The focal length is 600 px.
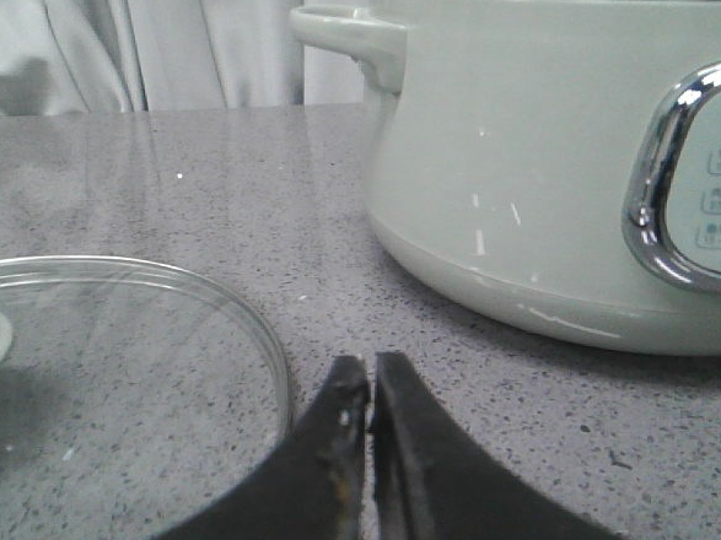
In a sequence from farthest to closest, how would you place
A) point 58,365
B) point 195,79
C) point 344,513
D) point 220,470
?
point 195,79 > point 58,365 > point 220,470 > point 344,513

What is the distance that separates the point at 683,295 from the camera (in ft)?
0.67

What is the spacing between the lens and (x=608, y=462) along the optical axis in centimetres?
20.2

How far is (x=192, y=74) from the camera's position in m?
0.63

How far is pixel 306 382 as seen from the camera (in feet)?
0.79

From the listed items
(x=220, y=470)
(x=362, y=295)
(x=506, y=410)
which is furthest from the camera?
(x=362, y=295)

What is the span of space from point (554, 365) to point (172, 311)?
0.574ft

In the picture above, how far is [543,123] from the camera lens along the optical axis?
0.653 feet

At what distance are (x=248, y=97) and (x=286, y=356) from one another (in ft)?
1.52

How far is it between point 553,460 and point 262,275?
175 millimetres

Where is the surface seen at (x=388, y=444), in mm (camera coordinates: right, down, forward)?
(4, 25, 88)

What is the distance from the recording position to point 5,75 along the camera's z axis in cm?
59.2

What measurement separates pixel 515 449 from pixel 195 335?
0.14 m

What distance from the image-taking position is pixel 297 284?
0.31 m

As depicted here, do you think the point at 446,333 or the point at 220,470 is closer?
the point at 220,470

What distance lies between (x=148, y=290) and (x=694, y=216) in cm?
24.5

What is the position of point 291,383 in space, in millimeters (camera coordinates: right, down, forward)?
(-27, 44, 239)

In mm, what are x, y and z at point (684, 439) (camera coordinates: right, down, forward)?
(111, 58, 210)

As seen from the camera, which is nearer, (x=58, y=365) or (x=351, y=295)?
(x=58, y=365)

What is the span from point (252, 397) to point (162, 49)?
48.4 centimetres

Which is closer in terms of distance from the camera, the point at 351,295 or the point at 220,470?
the point at 220,470

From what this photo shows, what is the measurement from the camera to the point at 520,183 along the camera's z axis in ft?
0.69

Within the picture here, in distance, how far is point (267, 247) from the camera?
350 millimetres
